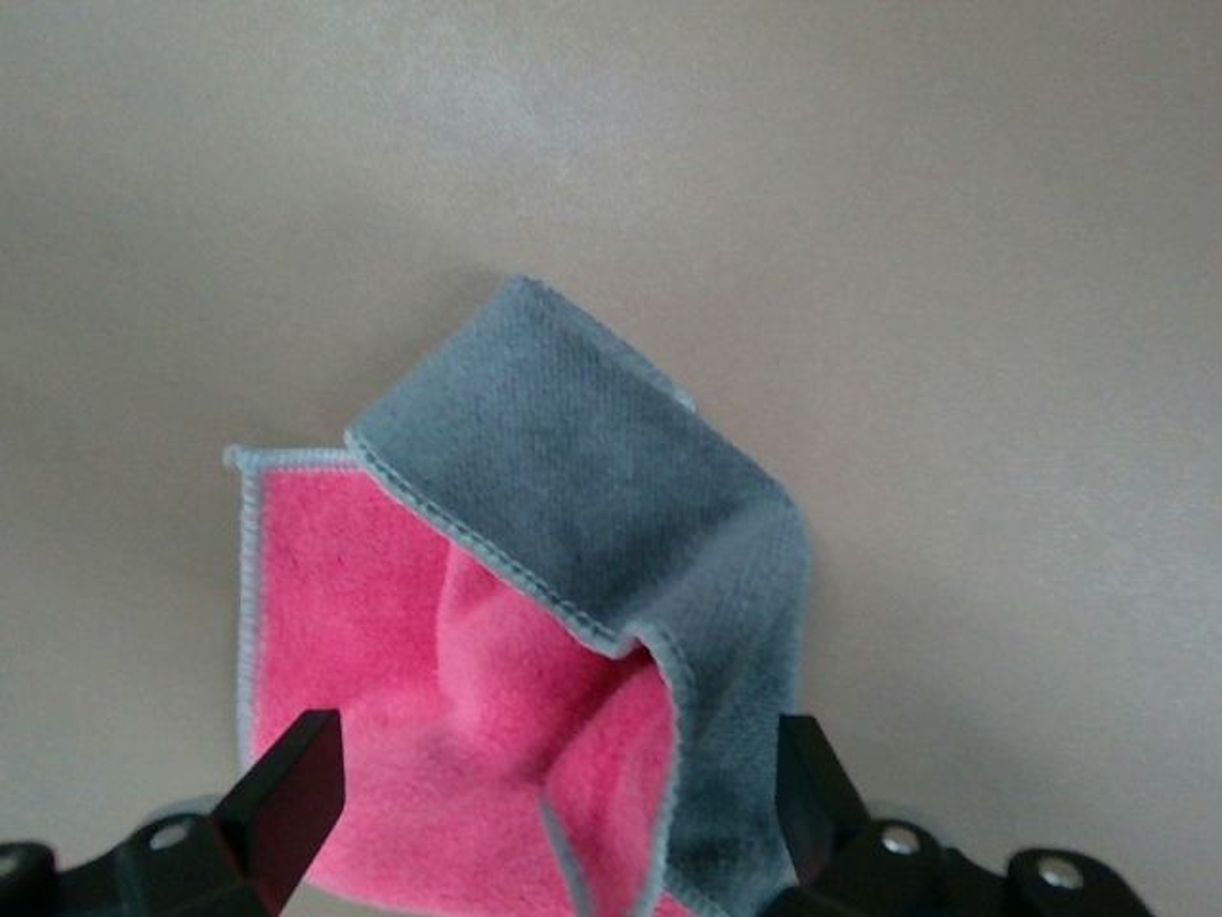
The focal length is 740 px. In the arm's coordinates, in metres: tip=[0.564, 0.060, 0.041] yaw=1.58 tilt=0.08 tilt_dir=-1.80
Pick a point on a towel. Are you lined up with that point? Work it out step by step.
Towel: at (537, 583)
Where the gripper would land: (578, 691)
Error right in the picture ≈ -0.009 m
Error up in the picture ≈ 0.029 m
Picture right, in the arm's axes = (cos(yaw), sin(yaw)) = (cos(1.58), sin(1.58)) = (-0.009, 1.000)
Picture up, in the arm's axes = (-sin(yaw), cos(yaw)) = (-1.000, -0.009)
Move = error right × picture right + error up × picture up = -0.009 × (-0.009, 1.000) + 0.029 × (-1.000, -0.009) = (-0.029, -0.009) m
Target = tip + move = (0.564, 0.060) + (-0.029, -0.009) = (0.535, 0.051) m
Length of the move = √((-0.029)² + (-0.009)²) = 0.030 m
Lined up (within 0.02 m)? 0.030 ≥ 0.02, so no
